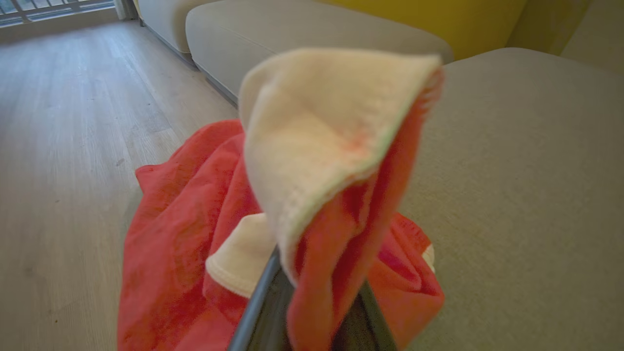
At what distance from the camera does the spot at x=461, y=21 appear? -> Close to 0.816 meters.
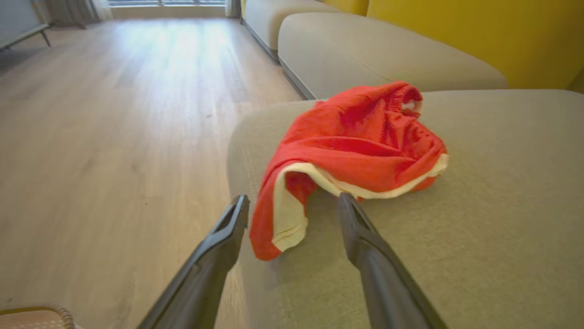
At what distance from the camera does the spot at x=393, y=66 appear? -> Close to 0.669 meters.
